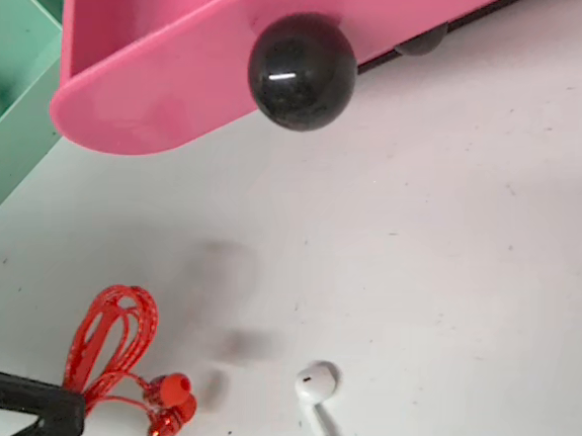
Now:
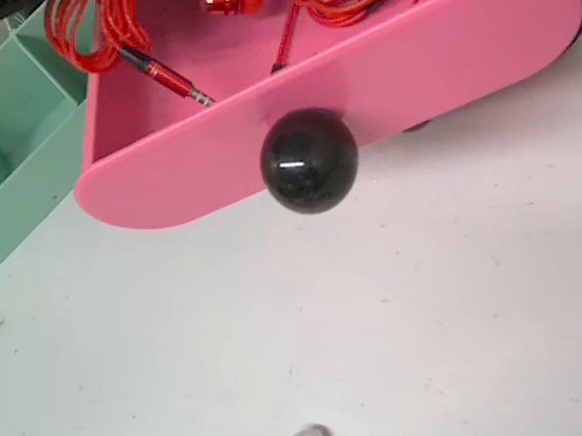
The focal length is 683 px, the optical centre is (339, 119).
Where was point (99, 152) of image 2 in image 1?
[77, 65]
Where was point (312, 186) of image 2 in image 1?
[305, 100]
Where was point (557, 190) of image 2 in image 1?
[577, 114]
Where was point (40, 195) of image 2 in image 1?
[39, 131]
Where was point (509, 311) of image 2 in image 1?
[525, 242]
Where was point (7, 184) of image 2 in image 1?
[4, 120]
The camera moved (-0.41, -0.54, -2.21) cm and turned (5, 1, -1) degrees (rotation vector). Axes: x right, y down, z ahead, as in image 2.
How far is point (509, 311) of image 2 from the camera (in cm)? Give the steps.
Same point in image 1: (525, 242)
Lens distortion: small, but non-square pixels can throw off triangulation
Depth by eye ≈ 29.3 cm
